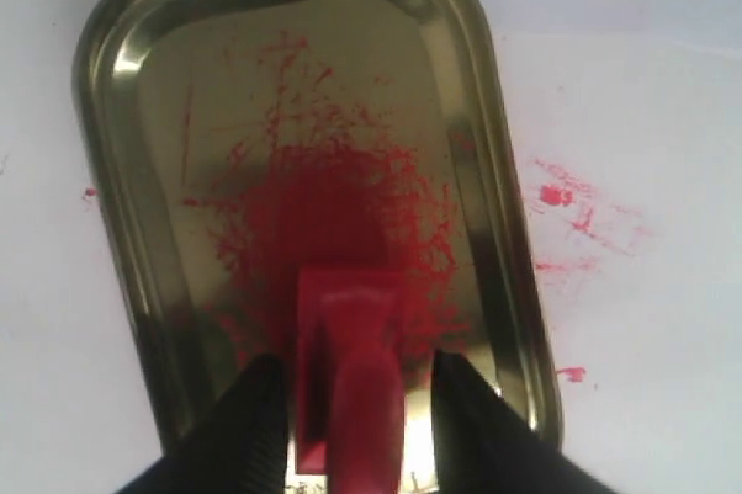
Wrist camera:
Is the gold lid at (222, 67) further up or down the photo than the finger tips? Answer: up
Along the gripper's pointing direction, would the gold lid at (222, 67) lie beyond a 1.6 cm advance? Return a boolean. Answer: true
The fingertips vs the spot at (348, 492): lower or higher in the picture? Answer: higher
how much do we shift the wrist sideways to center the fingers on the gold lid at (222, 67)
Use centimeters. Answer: 2.9 cm left
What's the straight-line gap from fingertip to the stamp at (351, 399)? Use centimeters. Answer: approximately 2.2 cm
